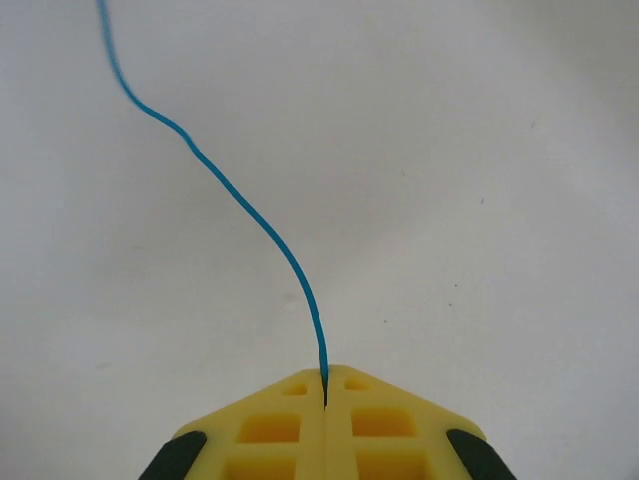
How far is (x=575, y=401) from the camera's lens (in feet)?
0.44

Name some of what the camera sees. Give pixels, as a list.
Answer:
- blue cable (268, 226)

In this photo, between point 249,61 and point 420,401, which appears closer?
point 420,401

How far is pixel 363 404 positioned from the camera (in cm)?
7.3

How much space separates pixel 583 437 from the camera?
13.4 cm

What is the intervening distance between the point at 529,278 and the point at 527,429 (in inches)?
2.05

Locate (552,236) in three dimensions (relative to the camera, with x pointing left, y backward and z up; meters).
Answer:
(-0.082, -0.137, 0.001)

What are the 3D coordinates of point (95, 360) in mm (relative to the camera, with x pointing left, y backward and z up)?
(75, -128, -40)

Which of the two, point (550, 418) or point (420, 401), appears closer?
point (420, 401)

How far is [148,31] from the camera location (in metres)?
0.14

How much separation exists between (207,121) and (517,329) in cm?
13.0

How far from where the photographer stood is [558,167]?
0.14 metres

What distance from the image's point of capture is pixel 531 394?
0.440 feet

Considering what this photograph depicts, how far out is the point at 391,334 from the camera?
133mm

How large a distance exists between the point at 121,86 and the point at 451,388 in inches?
6.07

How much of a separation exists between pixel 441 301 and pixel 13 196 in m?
0.15

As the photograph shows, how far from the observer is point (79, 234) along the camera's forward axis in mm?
130
